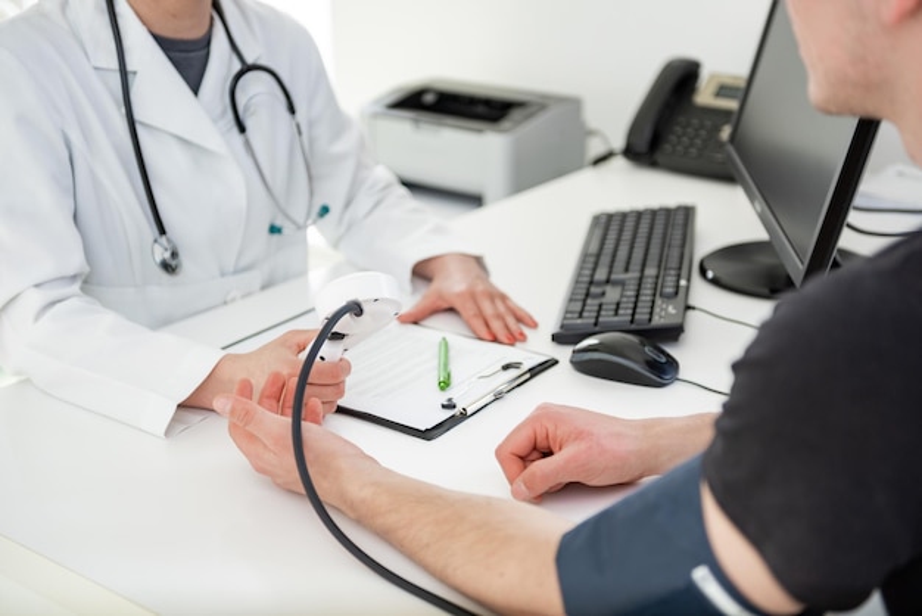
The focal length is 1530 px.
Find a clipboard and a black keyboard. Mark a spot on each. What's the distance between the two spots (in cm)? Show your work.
Clipboard: pixel (414, 379), depth ~ 154.4 cm
Black keyboard: pixel (632, 274), depth ~ 173.6 cm
Difference in the image plane ~ 26.5 cm
Depth difference = 173.6 - 154.4 = 19.2 cm
Straight-line distance = sqrt(difference in the image plane**2 + depth difference**2) = sqrt(26.5**2 + 19.2**2) = 32.7 cm
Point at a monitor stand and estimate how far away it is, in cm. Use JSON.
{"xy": [753, 268], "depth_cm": 181.1}
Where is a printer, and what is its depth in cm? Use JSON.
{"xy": [474, 136], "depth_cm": 237.8}
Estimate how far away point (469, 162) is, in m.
2.407
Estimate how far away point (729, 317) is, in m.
1.700
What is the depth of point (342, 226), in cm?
193.7
